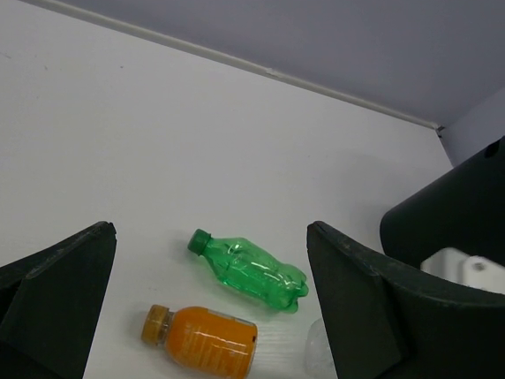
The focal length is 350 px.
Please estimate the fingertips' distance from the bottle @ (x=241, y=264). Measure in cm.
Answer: Roughly 28.8 centimeters.
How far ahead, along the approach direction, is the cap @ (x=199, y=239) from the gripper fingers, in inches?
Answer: Roughly 5.5 inches.
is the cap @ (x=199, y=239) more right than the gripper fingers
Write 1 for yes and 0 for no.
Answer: 0
